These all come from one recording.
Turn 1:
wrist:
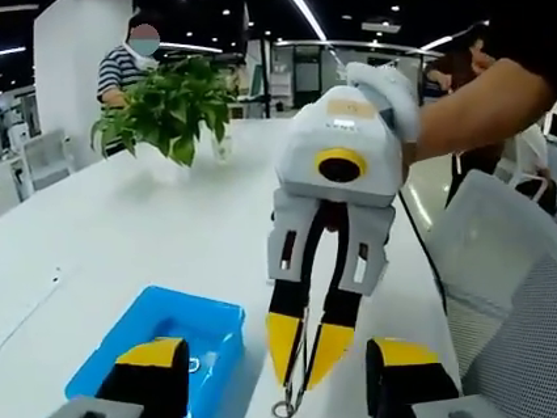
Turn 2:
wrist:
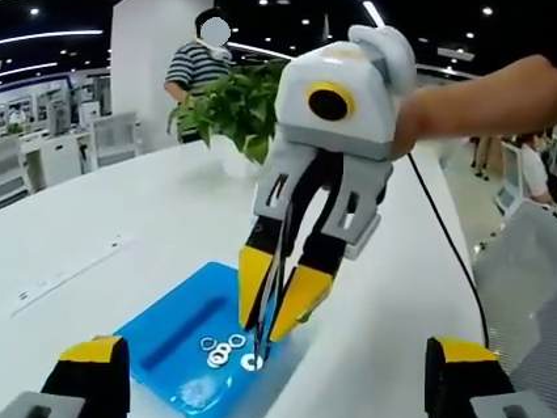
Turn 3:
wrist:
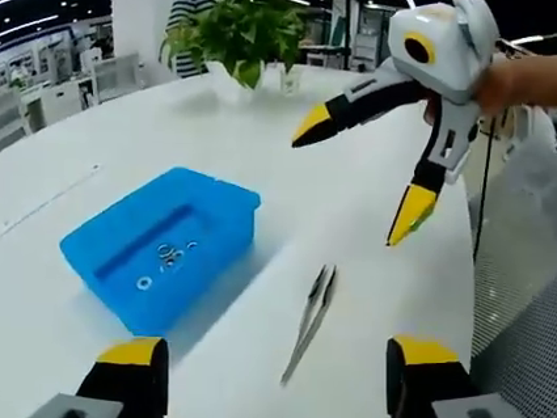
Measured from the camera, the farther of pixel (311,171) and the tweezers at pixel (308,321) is pixel (311,171).
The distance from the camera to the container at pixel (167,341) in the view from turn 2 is 25.7cm.
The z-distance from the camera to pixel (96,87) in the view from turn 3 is 187.5cm.
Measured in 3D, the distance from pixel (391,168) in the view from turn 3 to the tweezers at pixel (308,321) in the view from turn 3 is 33.5cm.
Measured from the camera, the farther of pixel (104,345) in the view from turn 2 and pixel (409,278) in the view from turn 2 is pixel (409,278) in the view from turn 2.
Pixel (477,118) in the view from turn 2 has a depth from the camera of 21.0cm.
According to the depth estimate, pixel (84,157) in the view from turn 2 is 214.5cm from the camera.
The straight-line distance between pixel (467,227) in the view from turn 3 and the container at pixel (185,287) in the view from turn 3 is 36.1cm.
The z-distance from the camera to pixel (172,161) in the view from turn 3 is 43.7cm.
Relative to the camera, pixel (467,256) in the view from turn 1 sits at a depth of 33.5cm.
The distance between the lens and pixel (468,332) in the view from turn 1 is 26.3cm.
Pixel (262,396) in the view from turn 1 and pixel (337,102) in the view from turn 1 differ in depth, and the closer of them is pixel (337,102) in the view from turn 1.
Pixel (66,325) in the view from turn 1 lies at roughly 26.8cm from the camera.
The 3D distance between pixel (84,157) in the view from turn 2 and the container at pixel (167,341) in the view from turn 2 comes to 264.0cm.
